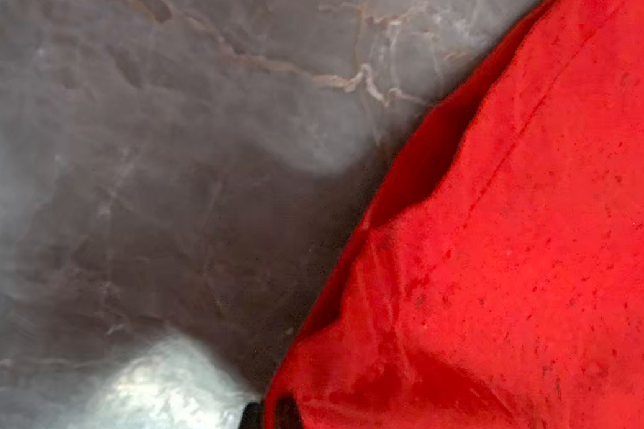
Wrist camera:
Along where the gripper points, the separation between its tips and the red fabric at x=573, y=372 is 49 mm.
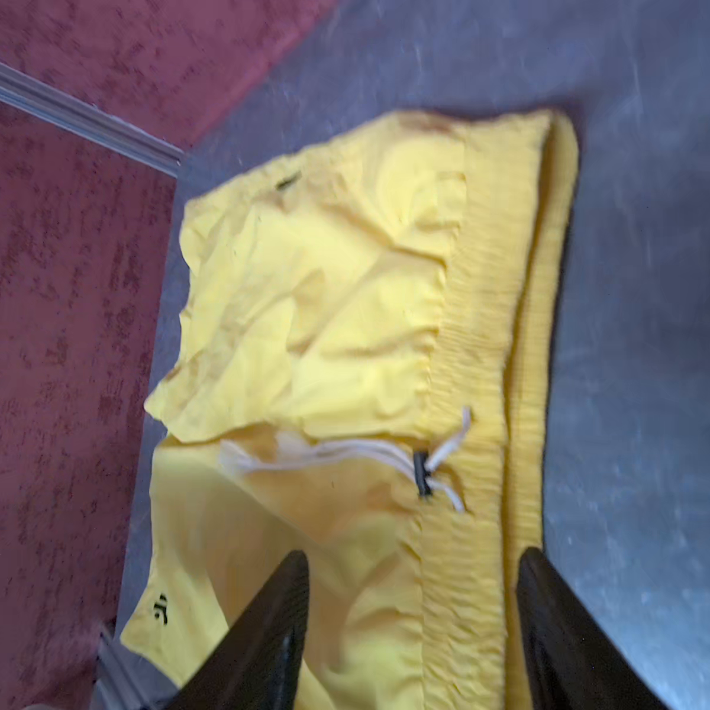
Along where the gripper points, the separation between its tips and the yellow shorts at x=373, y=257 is 234 mm.
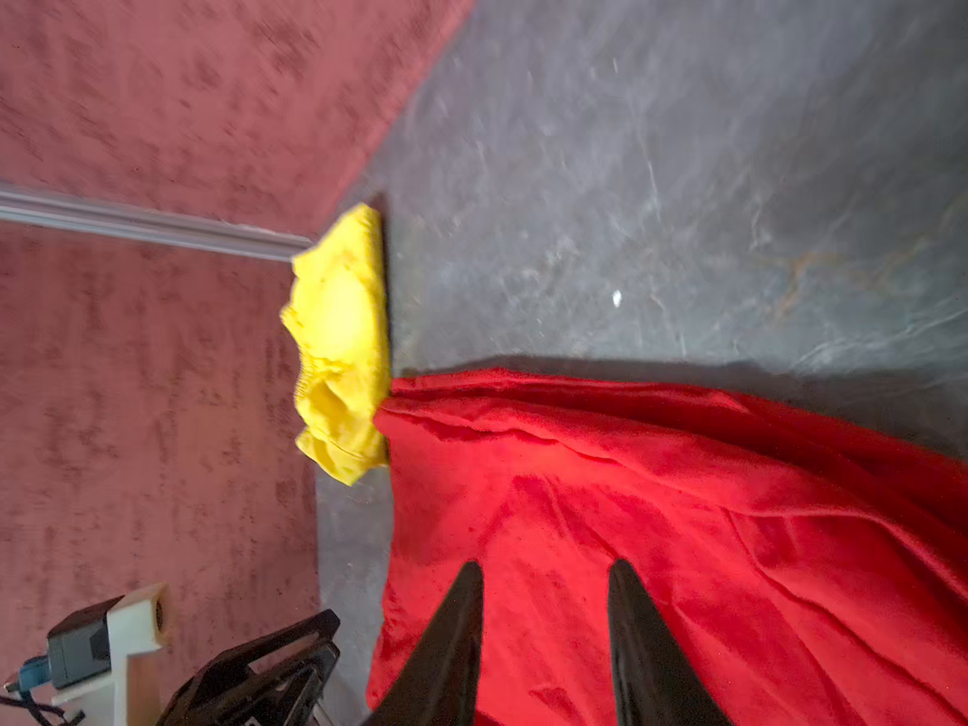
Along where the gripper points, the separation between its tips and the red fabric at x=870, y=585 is 15 mm.
